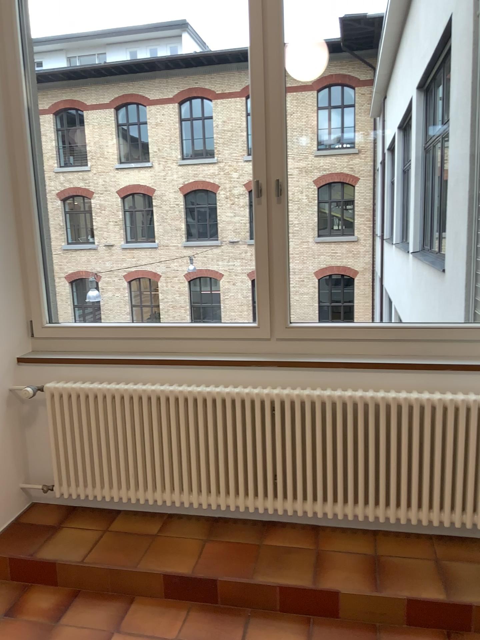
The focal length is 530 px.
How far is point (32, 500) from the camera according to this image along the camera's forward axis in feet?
9.23

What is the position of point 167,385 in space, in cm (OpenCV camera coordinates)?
(-35, 35, 256)

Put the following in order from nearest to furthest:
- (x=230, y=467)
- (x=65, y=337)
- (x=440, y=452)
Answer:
1. (x=440, y=452)
2. (x=230, y=467)
3. (x=65, y=337)

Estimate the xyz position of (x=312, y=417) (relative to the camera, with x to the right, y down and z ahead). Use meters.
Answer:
(0.34, 0.48, 2.42)

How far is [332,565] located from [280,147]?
72.1 inches

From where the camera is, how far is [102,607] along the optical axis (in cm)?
219

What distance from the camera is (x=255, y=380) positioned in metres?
2.52

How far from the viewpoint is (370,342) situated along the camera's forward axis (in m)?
2.46

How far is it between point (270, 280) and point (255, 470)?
0.90 meters

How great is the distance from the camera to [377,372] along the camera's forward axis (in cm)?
243

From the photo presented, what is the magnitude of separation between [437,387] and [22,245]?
217 centimetres

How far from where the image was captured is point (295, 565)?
7.33ft

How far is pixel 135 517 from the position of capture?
2.67 meters

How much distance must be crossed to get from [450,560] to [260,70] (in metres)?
2.25

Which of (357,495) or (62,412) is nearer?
(357,495)

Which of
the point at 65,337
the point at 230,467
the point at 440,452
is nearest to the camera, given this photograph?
the point at 440,452

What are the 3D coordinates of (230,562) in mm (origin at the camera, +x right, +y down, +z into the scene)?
(-38, 1063, 2262)

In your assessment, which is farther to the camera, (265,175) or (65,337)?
(65,337)

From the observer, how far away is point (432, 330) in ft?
7.94

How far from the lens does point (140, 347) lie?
266 cm

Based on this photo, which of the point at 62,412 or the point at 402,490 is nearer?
the point at 402,490

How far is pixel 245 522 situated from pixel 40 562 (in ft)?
3.12

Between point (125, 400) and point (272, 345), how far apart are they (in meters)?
0.76
